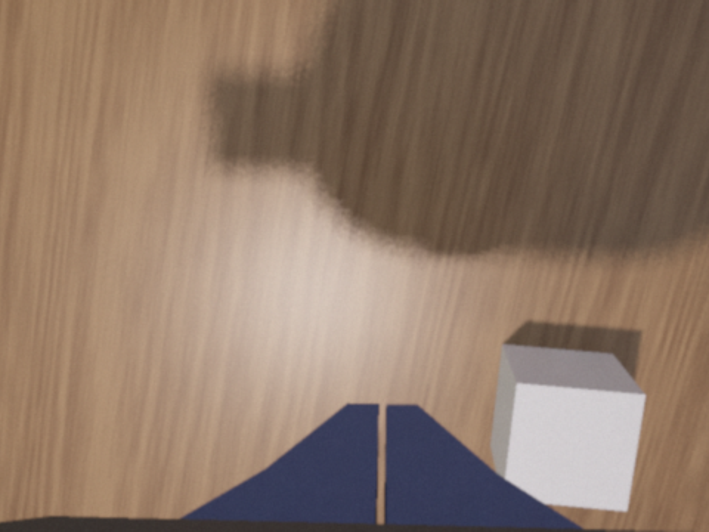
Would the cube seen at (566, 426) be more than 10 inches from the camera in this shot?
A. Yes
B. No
B
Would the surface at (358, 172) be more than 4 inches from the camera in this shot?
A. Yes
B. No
A
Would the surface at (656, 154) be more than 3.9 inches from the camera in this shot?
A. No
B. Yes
B
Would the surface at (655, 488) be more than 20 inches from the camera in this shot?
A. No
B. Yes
A
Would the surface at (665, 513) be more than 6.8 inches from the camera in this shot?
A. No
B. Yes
B
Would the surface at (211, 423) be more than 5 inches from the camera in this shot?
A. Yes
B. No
A
